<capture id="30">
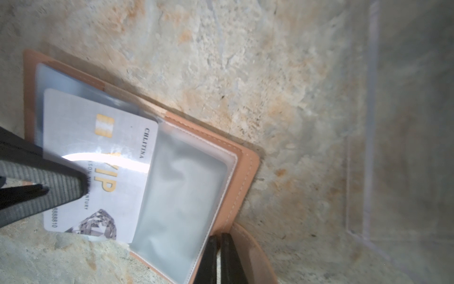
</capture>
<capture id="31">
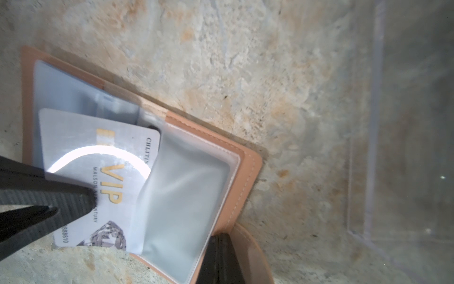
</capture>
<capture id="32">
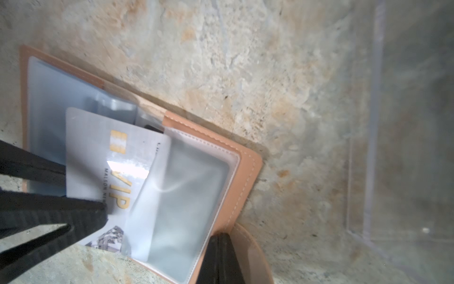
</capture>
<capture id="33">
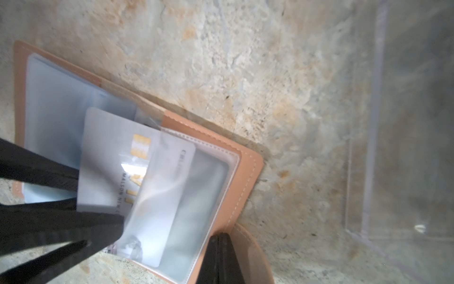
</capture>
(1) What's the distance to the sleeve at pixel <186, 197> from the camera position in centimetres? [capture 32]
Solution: 9.8
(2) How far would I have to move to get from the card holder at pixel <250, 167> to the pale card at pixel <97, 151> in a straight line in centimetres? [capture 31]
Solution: 8.8
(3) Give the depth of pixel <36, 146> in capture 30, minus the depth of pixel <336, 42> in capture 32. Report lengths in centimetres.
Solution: 2.7
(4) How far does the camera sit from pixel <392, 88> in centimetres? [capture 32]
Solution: 6.9
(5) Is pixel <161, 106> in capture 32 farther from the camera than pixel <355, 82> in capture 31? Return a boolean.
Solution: True
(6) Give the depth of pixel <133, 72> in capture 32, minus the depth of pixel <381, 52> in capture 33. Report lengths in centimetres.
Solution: 2.7
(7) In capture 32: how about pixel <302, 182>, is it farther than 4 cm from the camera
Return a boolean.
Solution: True
